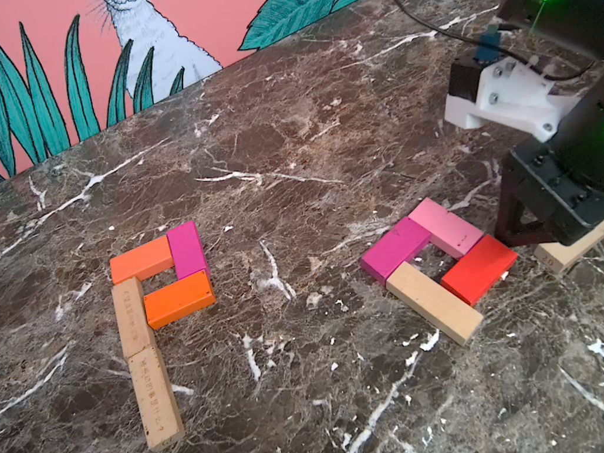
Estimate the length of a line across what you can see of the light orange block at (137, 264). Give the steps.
True size: about 6.1 cm
Opposite edges: (111, 276), (171, 250)
Size in pixels = sqrt((171 - 111)^2 + (276 - 250)^2) = 65 px
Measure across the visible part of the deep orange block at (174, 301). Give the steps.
True size: about 6.2 cm
Opposite edges: (146, 315), (211, 285)
Size in pixels = sqrt((211 - 146)^2 + (315 - 285)^2) = 72 px
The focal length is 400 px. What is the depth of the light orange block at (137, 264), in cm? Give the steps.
Depth = focal length * true size / size in pixels = 400 * 6.1 / 65 = 37.5 cm
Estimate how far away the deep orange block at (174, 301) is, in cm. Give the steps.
Depth = focal length * true size / size in pixels = 400 * 6.2 / 72 = 34.4 cm
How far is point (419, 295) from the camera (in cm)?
32.2
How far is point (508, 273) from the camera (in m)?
0.34
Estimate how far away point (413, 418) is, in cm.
28.8
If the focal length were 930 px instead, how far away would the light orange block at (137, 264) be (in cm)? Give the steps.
Depth = focal length * true size / size in pixels = 930 * 6.1 / 65 = 87.3 cm
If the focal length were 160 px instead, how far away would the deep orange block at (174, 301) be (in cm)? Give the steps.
Depth = focal length * true size / size in pixels = 160 * 6.2 / 72 = 13.8 cm
